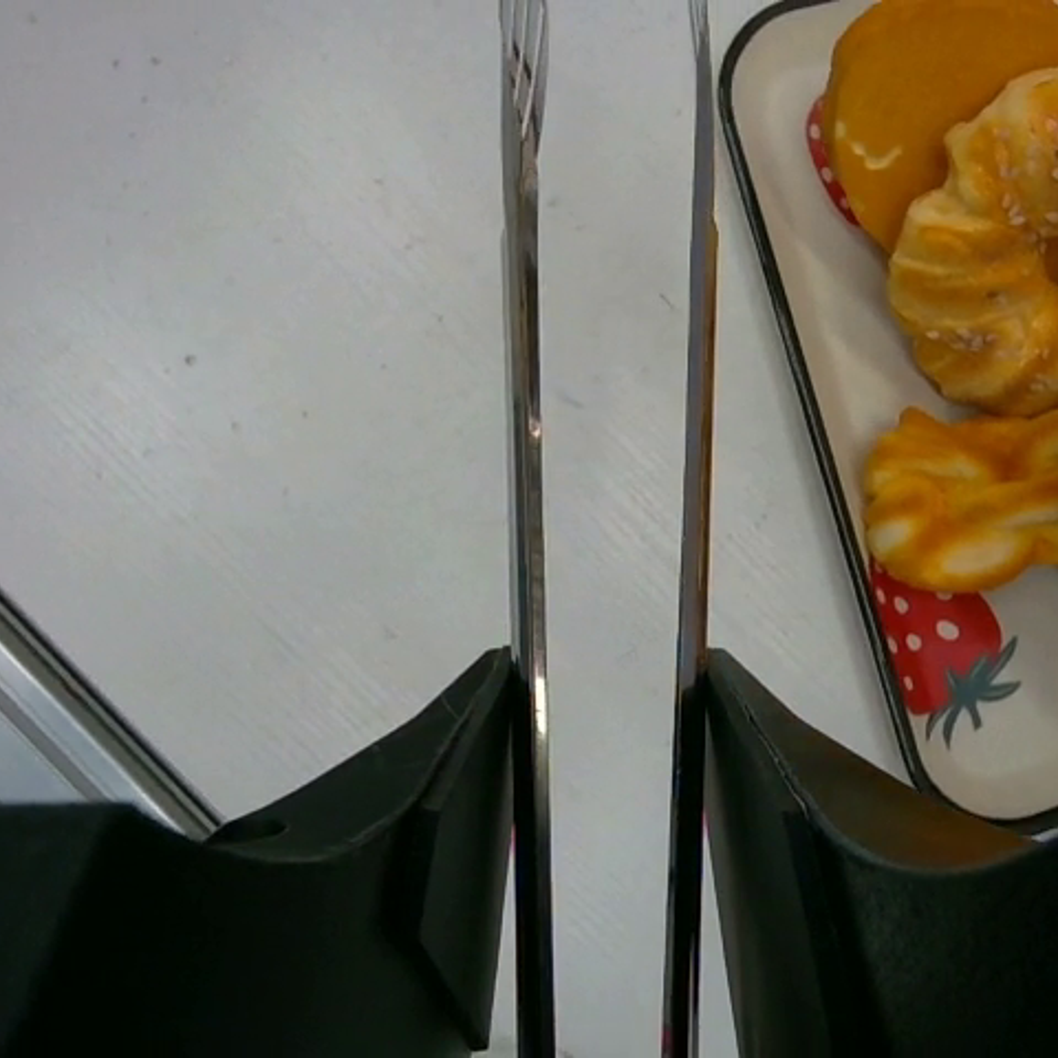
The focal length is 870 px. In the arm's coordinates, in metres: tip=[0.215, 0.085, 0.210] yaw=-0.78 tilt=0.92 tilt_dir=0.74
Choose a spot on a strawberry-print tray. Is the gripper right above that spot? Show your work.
Strawberry-print tray: pixel (999, 693)
Where the gripper would land: (577, 606)
Error right in the image ≈ 0.175 m
Error up in the image ≈ -0.036 m
Image right, in the arm's axes = (cos(yaw), sin(yaw)) = (cos(-0.78), sin(-0.78)) = (0.711, -0.703)
Image up, in the arm's axes = (-sin(yaw), cos(yaw)) = (0.703, 0.711)
Move = error right × image right + error up × image up = 0.175 × (0.711, -0.703) + (-0.036) × (0.703, 0.711) = (0.099, -0.149) m
New position = tip + move = (0.215, 0.085) + (0.099, -0.149) = (0.314, -0.064) m
Distance to move = √(0.099² + (-0.149)²) = 0.179 m
Lined up (within 0.02 m)? 0.179 ≥ 0.02, so no
